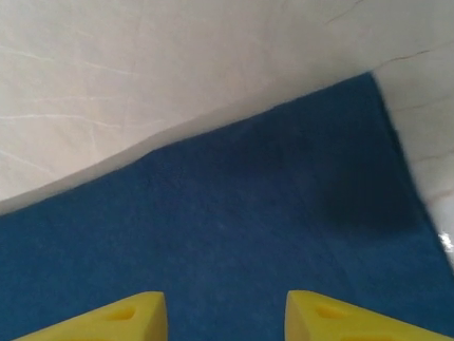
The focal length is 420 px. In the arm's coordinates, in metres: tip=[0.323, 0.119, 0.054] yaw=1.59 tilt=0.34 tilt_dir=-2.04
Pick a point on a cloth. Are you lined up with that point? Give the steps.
Cloth: pixel (294, 196)
Where the gripper would land: (262, 231)
Gap right in the image ≈ 0.009 m
Gap up in the image ≈ 0.013 m
Image right, in the arm's axes = (cos(yaw), sin(yaw)) = (cos(1.59), sin(1.59)) = (-0.019, 1.000)
Image up, in the arm's axes = (-sin(yaw), cos(yaw)) = (-1.000, -0.019)
Move = gap right × image right + gap up × image up = 0.009 × (-0.019, 1.000) + 0.013 × (-1.000, -0.019) = (-0.013, 0.009) m
Target = tip + move = (0.323, 0.119) + (-0.013, 0.009) = (0.310, 0.128) m
Length of the move = √((-0.013)² + 0.009²) = 0.016 m
Lined up (within 0.02 m)? 0.016 < 0.02, so yes
